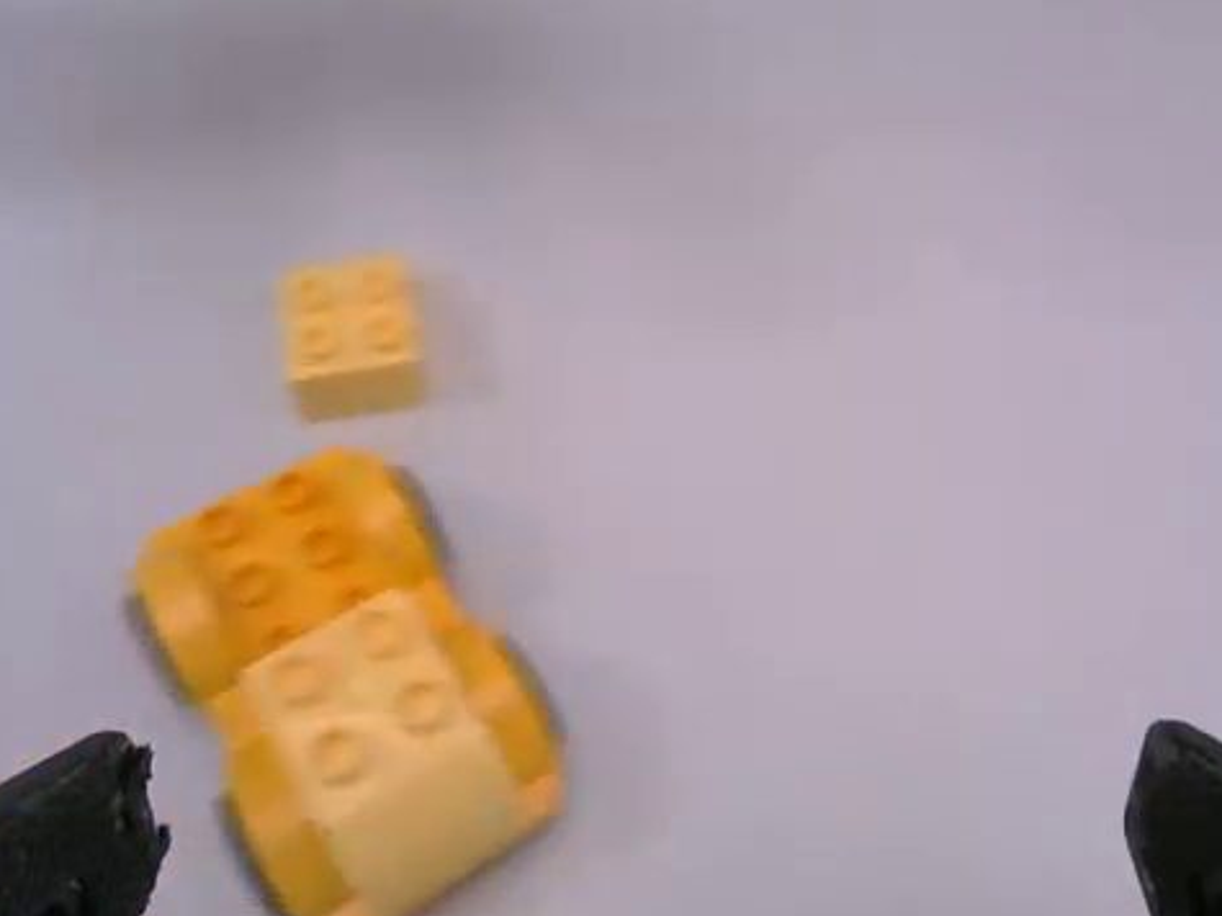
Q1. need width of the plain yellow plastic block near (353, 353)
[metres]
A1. Approx. 0.032 m.

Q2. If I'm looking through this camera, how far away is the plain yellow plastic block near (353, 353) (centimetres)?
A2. Approx. 24.8 cm.

